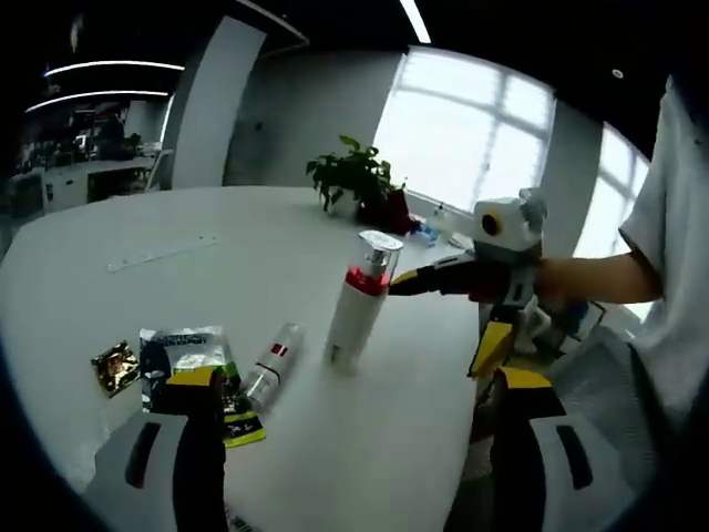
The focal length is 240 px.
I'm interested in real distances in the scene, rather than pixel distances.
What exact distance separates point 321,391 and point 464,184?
237.7 centimetres

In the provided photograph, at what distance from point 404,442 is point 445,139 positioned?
2.53 meters

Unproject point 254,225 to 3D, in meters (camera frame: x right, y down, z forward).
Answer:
(-0.302, -0.116, 0.620)

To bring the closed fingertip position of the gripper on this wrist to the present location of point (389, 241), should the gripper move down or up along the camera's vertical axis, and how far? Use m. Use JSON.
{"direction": "up", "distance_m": 0.074}

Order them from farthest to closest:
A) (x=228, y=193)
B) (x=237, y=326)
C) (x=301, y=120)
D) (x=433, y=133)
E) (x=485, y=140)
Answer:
1. (x=301, y=120)
2. (x=433, y=133)
3. (x=485, y=140)
4. (x=228, y=193)
5. (x=237, y=326)

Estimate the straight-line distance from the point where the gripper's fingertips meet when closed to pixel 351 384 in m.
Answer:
0.15

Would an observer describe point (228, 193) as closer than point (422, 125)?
Yes

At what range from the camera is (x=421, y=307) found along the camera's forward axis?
47.0 cm

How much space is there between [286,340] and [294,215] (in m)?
0.66

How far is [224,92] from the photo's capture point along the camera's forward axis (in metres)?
1.80

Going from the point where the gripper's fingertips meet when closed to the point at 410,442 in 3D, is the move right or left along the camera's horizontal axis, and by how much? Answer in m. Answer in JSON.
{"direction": "right", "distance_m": 0.056}

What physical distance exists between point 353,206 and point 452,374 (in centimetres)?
81.4

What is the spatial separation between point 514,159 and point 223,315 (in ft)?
8.49

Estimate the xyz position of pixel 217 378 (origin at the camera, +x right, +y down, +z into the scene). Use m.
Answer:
(-0.063, 0.050, 0.082)

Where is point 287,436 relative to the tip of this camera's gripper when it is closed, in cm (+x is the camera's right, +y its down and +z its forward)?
(-6.4, 10.7, 4.3)

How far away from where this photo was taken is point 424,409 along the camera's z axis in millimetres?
237

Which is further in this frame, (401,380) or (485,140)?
(485,140)

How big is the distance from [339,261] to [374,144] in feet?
7.27

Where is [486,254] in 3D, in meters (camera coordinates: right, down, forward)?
(0.143, -0.013, 0.237)

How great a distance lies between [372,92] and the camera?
2130mm

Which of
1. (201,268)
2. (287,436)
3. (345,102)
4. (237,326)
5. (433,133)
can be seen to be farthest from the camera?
(345,102)

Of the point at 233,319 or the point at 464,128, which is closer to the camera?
the point at 233,319

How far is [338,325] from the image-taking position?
0.24 metres

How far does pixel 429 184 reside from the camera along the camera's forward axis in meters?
2.26

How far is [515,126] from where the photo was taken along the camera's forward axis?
66.81 inches

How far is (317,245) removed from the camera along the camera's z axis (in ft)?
2.03

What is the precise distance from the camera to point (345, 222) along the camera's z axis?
0.95 m
